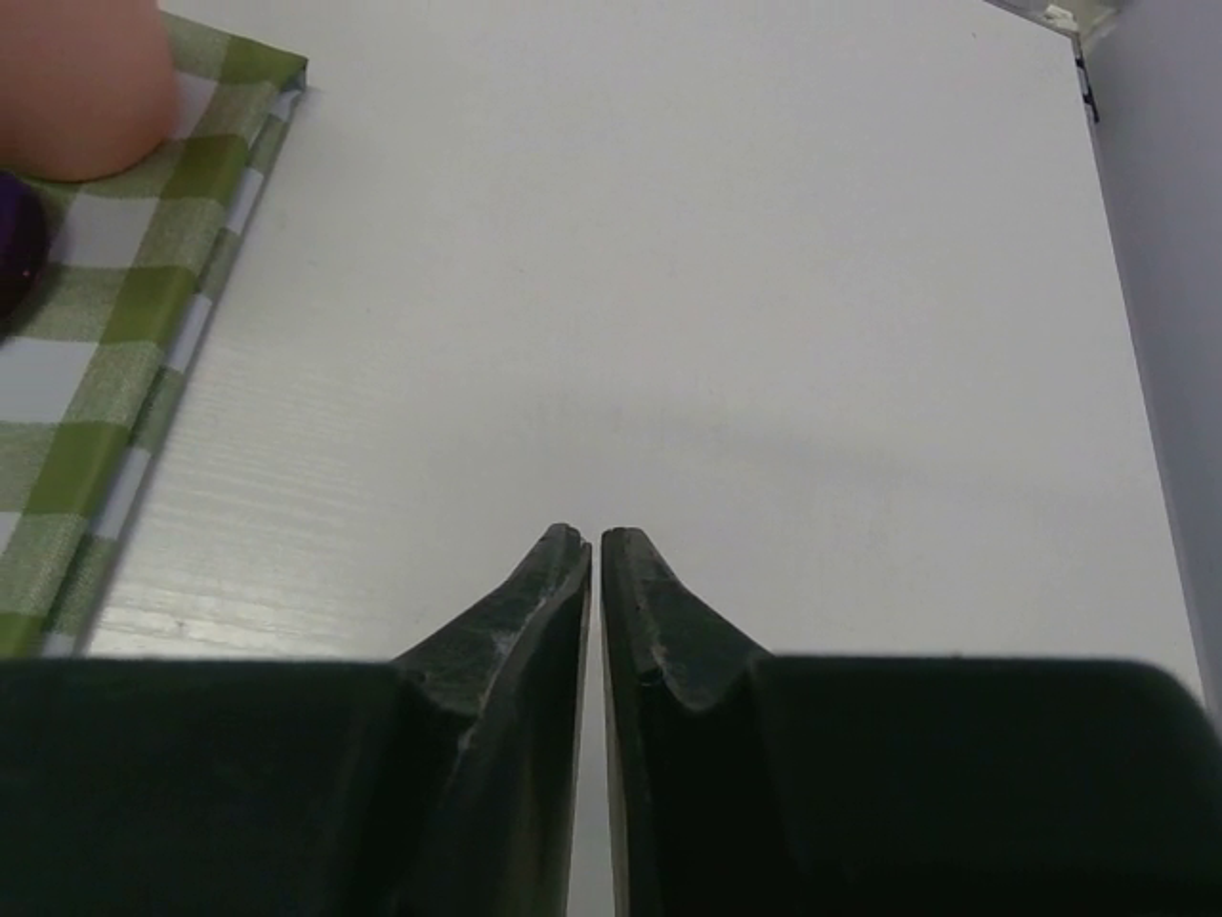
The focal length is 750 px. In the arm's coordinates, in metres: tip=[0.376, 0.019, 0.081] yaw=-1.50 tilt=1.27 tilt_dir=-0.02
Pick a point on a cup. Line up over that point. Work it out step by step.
Cup: pixel (79, 79)
Spot straight below the gripper: (520, 609)
Offset right in the image ≈ -0.125 m
Offset up in the image ≈ 0.115 m
Image right, in the arm's axes = (cos(yaw), sin(yaw)) = (cos(-1.50), sin(-1.50)) = (0.071, -0.997)
Image up, in the arm's axes = (-sin(yaw), cos(yaw)) = (0.997, 0.071)
Move = offset right × image right + offset up × image up = -0.125 × (0.071, -0.997) + 0.115 × (0.997, 0.071) = (0.106, 0.133) m
Goal = tip + move = (0.376, 0.019) + (0.106, 0.133) = (0.482, 0.152) m
Length of the move = √(0.106² + 0.133²) = 0.170 m
Lined up before the move (within 0.02 m)? 0.170 ≥ 0.02, so no
